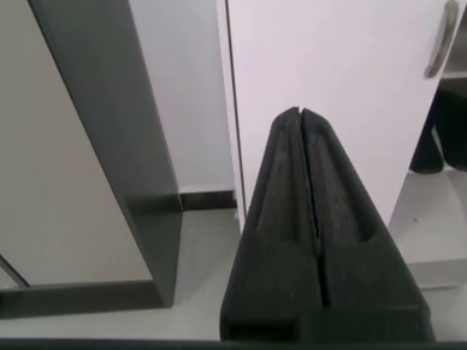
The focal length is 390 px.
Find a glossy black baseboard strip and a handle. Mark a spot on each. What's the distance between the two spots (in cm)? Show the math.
Glossy black baseboard strip: pixel (212, 200), depth ≈ 112.2 cm
Handle: pixel (453, 6), depth ≈ 43.6 cm
Gap in the image plane ≈ 48.4 cm
Depth gap = 112.2 - 43.6 = 68.6 cm
Straight-line distance = √(gap in the image plane² + depth gap²) = √(48.4² + 68.6²) = 84.0 cm
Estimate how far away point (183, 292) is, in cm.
97.6
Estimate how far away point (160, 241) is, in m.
0.884
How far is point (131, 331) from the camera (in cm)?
89.9
